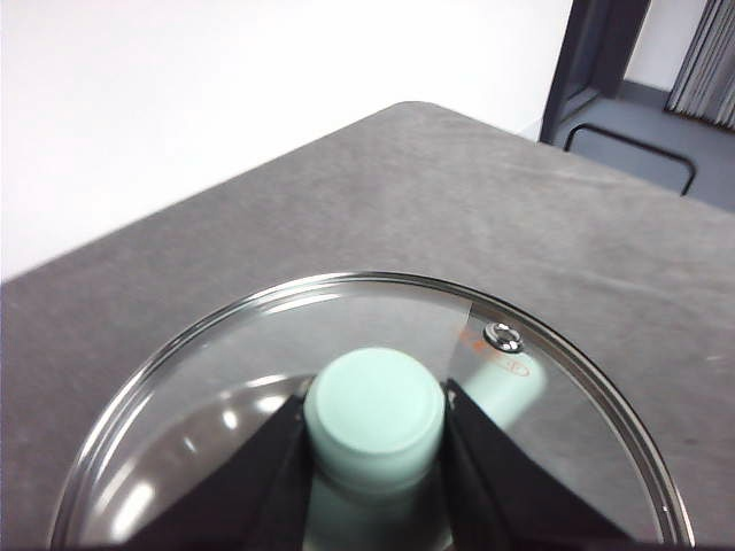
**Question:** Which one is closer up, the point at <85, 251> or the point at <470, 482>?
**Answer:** the point at <470, 482>

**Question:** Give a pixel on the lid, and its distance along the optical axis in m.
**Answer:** <231, 380>, 0.18 metres

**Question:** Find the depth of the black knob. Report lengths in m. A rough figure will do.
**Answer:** no black knob visible

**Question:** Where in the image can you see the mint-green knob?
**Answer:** <376, 414>

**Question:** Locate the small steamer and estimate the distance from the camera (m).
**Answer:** no small steamer in this image

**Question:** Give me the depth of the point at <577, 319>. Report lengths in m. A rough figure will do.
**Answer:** 0.49 metres

